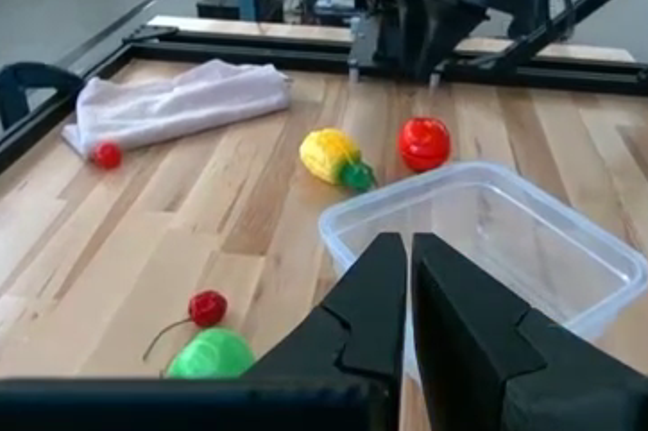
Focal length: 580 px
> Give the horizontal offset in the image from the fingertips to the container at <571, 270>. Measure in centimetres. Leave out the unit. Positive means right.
+14.0
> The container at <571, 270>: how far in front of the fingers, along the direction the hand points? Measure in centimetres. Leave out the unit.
27.4
